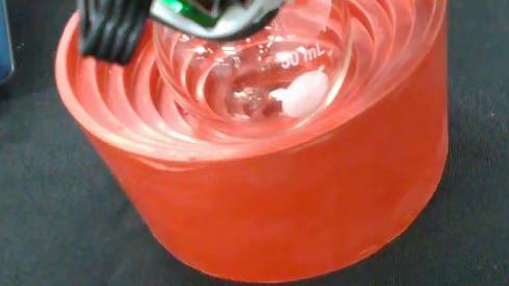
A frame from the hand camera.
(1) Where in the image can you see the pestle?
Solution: pestle not found
(2) Point to the red ribbed stand, then give the depth in inches.
Solution: (292, 193), 5.3 inches
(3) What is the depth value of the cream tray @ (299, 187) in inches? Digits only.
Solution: no cream tray visible
(4) What's the z-distance of the small white stir bar from the camera in inches? Digits only.
Solution: 5.9
